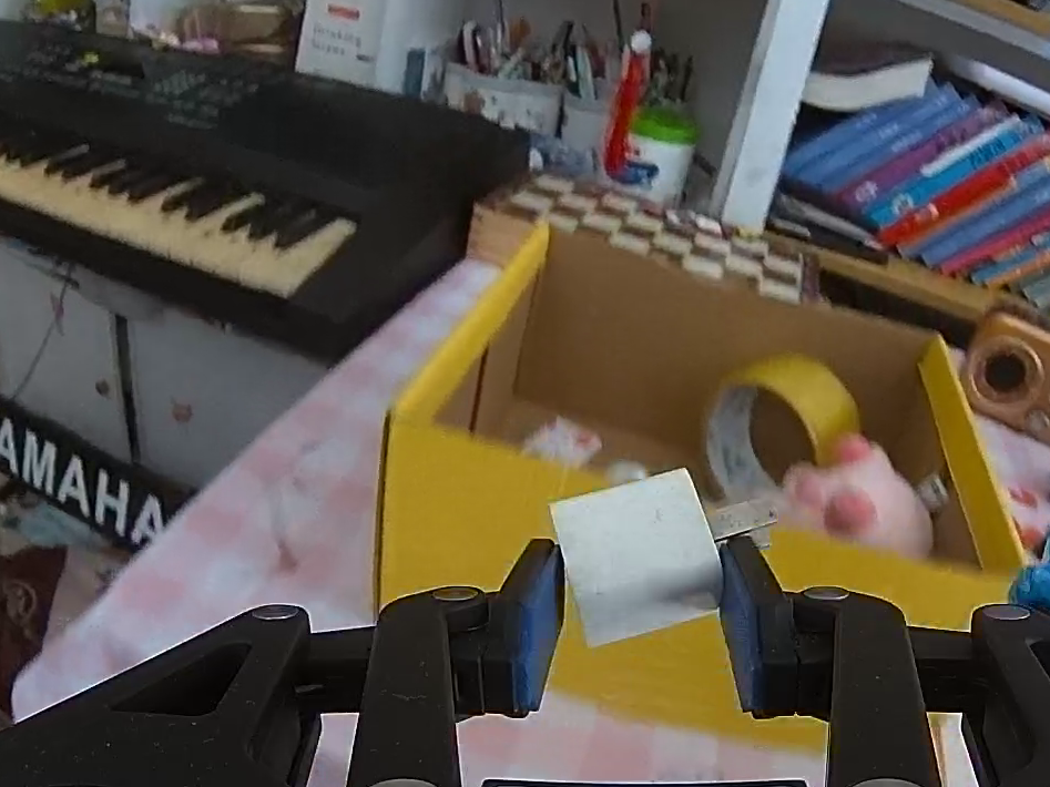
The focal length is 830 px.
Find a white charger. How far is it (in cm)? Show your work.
Position in the image: (639, 554)
Opposite edges: (654, 475), (693, 619)
Span in pixels = √((693 − 654)² + (619 − 475)²) = 149 px
True span ≈ 2.7 cm
Depth = focal length × true span ÷ span in pixels = 830 × 2.7 ÷ 149 = 15.0 cm
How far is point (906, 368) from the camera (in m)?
0.45
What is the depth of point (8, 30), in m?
0.80
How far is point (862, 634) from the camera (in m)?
0.09
